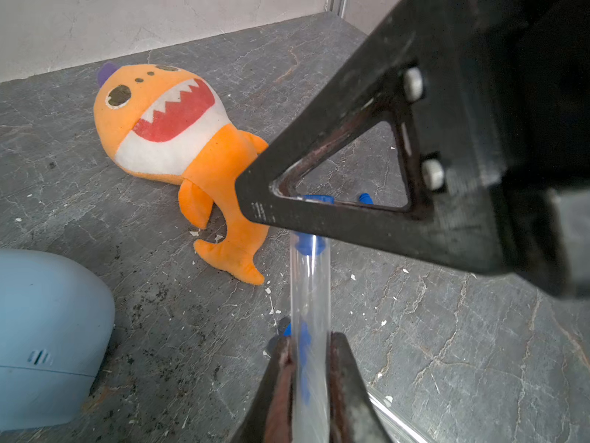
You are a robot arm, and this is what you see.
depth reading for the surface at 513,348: 23 centimetres
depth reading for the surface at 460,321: 24 centimetres
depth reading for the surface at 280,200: 8 centimetres
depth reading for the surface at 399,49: 6 centimetres
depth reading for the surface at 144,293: 23 centimetres
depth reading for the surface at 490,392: 21 centimetres
